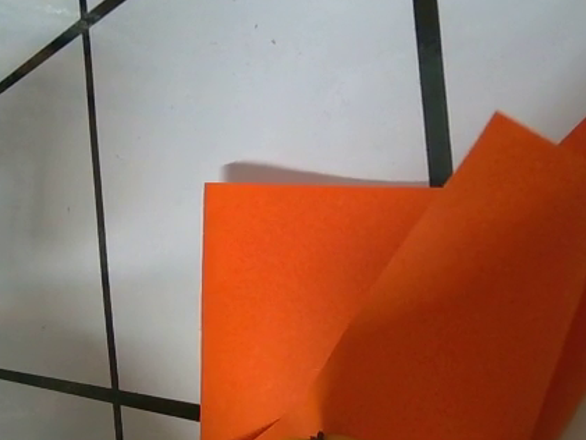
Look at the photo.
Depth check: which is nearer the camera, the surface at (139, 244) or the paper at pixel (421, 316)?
the paper at pixel (421, 316)
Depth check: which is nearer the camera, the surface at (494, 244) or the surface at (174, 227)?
the surface at (494, 244)
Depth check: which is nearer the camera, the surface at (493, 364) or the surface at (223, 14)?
the surface at (493, 364)
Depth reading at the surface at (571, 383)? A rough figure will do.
66 mm
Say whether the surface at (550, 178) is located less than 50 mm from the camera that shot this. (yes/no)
no
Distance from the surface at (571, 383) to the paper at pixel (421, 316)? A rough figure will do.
21 mm
